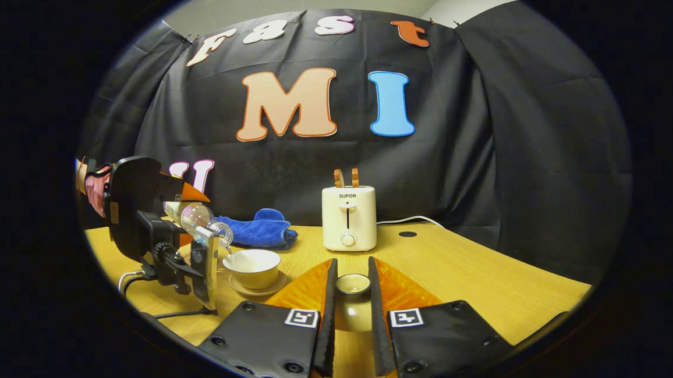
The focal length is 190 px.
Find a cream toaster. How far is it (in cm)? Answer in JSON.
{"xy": [349, 218], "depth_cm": 40.5}
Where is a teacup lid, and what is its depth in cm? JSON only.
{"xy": [353, 284], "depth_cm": 11.2}
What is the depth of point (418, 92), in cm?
64.7
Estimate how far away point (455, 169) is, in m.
0.617
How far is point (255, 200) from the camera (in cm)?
63.8
